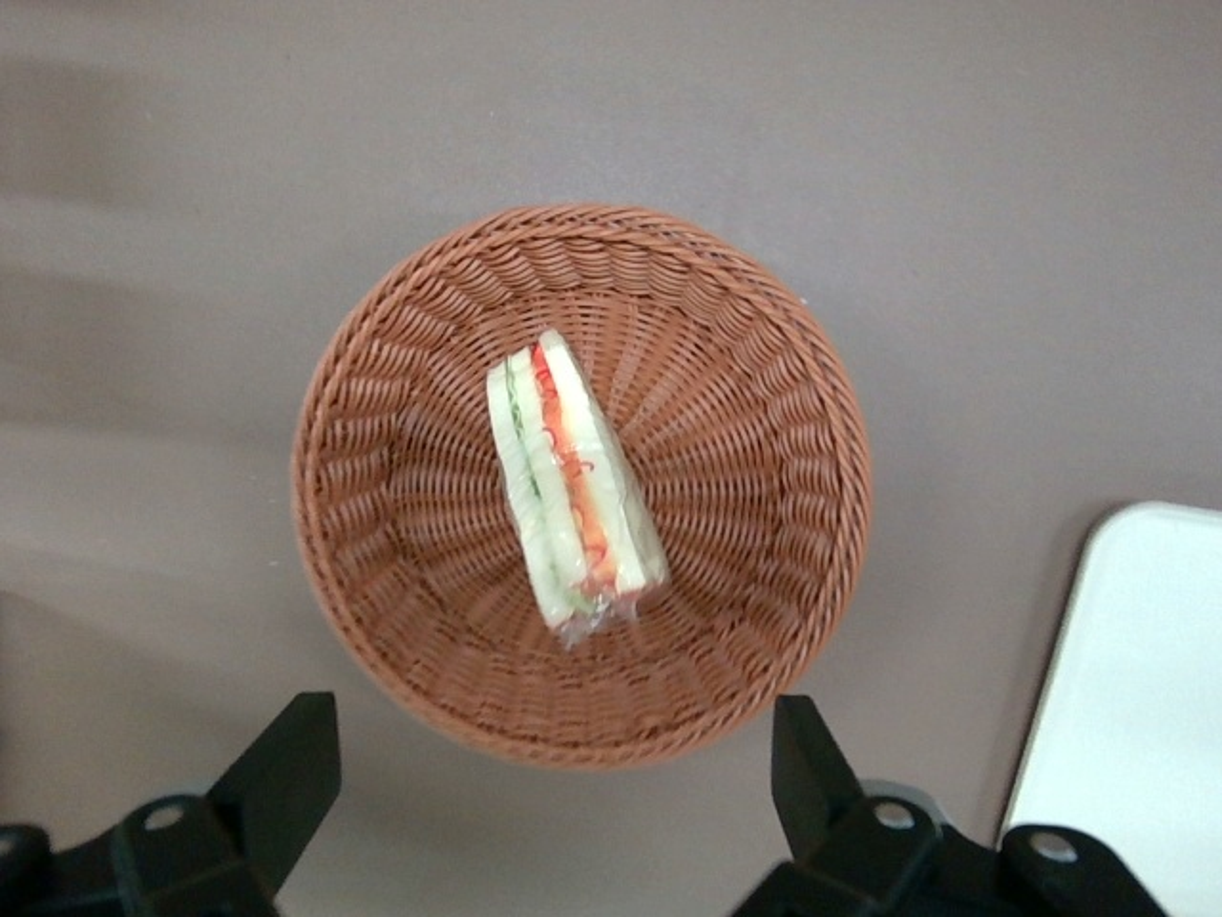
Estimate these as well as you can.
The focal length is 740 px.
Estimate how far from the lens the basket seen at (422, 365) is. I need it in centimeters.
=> Roughly 40.2 cm.
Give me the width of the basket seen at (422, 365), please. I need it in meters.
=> Close to 0.289 m.
